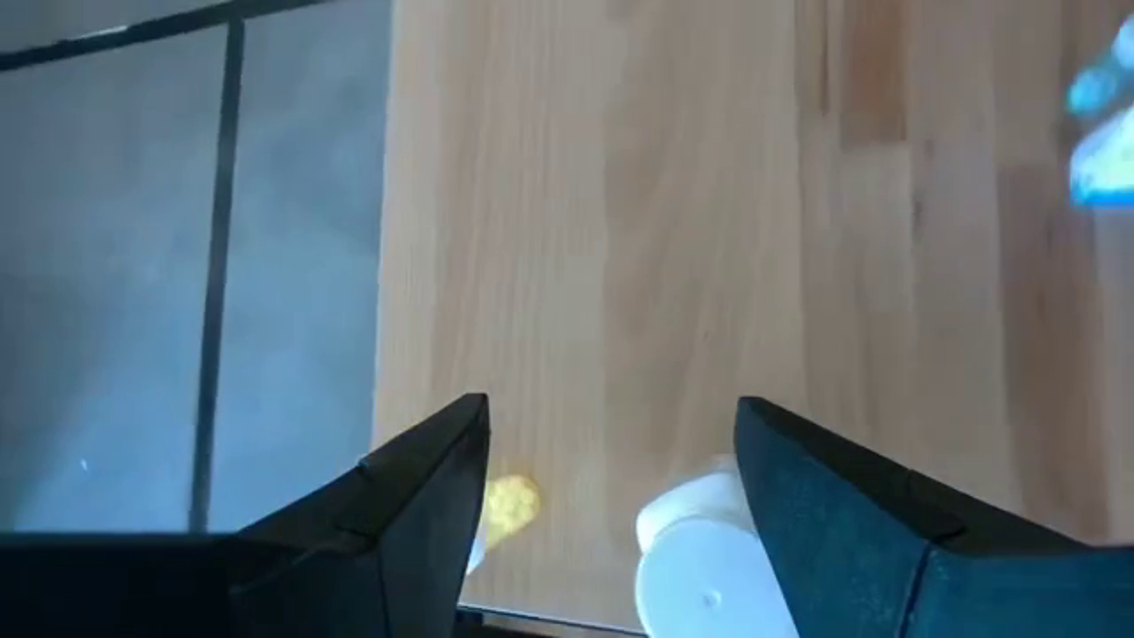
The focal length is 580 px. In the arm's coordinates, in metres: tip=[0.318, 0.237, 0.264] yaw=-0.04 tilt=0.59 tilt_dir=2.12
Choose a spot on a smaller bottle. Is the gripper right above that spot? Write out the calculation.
Smaller bottle: at (1104, 80)
Spot straight below the gripper: (710, 411)
Error right in the image ≈ 0.200 m
Error up in the image ≈ 0.177 m
Image right, in the arm's axes = (cos(yaw), sin(yaw)) = (cos(-0.04), sin(-0.04)) = (0.999, -0.040)
Image up, in the arm's axes = (-sin(yaw), cos(yaw)) = (0.040, 0.999)
Move = error right × image right + error up × image up = 0.200 × (0.999, -0.040) + 0.177 × (0.040, 0.999) = (0.207, 0.169) m
New position = tip + move = (0.318, 0.237) + (0.207, 0.169) = (0.525, 0.406) m
Length of the move = √(0.207² + 0.169²) = 0.267 m
Lined up (within 0.02 m)? 0.267 ≥ 0.02, so no
